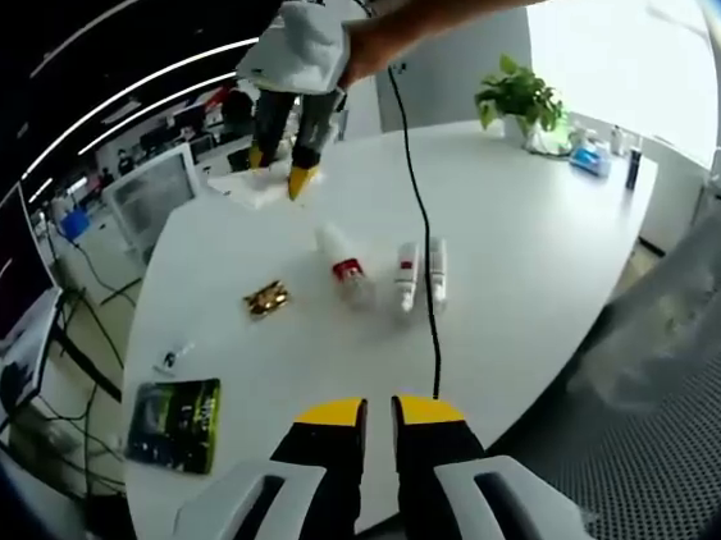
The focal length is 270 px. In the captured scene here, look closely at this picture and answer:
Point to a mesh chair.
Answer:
(679, 389)

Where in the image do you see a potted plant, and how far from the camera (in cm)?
(525, 99), 74.6 cm

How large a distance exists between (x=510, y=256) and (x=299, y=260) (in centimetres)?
32.5

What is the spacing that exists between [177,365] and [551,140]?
4.212 feet

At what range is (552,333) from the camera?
0.238 m

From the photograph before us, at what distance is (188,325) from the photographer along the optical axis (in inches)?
13.66

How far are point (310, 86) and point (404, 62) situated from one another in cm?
353.3

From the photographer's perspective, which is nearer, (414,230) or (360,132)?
(414,230)

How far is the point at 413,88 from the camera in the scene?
2770 mm

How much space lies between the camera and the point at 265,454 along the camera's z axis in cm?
19.4

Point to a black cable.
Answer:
(427, 248)

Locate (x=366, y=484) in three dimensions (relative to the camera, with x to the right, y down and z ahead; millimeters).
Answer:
(2, 169, 166)

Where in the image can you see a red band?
[342,264]

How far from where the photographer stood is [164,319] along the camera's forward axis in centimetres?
36.8

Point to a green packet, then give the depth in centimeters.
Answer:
[173,421], 21.8 centimeters

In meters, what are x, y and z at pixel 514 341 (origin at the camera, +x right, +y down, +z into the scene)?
(0.160, 0.075, 0.246)

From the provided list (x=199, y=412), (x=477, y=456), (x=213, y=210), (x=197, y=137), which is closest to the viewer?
(x=477, y=456)

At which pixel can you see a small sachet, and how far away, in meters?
(170, 353), 0.304 meters

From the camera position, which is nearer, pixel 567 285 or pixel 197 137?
pixel 567 285

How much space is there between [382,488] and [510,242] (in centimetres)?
37.5

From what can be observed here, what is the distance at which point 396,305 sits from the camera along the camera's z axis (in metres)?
0.295

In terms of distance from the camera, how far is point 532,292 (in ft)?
0.956

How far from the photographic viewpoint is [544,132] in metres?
0.795
